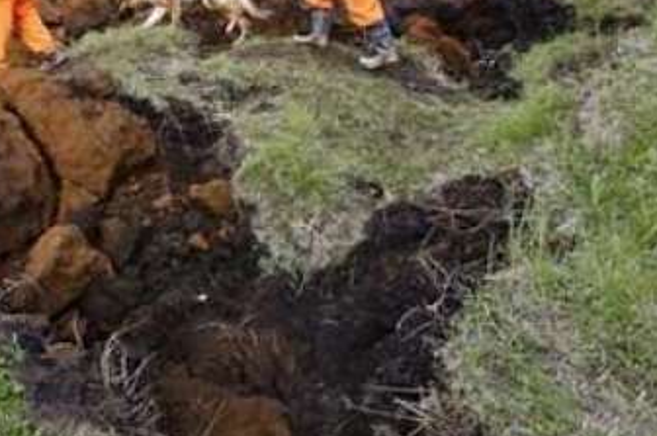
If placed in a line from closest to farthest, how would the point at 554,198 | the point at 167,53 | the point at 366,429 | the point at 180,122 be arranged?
the point at 366,429 < the point at 554,198 < the point at 180,122 < the point at 167,53

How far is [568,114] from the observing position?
4.40 m

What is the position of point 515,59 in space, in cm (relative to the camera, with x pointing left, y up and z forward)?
(-117, 102, 604)

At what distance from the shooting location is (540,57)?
5760mm

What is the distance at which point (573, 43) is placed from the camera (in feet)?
19.2

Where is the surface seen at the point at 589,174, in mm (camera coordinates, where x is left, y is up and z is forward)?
(-1012, 181, 3837)

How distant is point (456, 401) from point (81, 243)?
161 cm

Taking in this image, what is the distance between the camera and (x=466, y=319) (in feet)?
10.7

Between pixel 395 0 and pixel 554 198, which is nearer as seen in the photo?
pixel 554 198

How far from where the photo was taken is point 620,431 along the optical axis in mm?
2737

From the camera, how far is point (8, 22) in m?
5.44

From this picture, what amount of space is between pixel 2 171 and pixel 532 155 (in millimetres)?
2288

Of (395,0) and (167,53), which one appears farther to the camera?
(395,0)

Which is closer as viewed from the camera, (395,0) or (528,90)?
(528,90)

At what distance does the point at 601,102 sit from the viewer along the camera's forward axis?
168 inches

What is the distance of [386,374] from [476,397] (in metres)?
0.34

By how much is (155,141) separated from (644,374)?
2519 mm

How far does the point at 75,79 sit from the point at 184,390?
7.21 ft

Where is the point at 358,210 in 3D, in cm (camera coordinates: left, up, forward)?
(-12, 4, 408)

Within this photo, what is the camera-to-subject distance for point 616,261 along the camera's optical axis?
338 centimetres

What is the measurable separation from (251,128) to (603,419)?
7.74 ft

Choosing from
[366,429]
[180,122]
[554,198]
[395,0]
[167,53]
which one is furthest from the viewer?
[395,0]

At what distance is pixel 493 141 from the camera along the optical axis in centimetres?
443
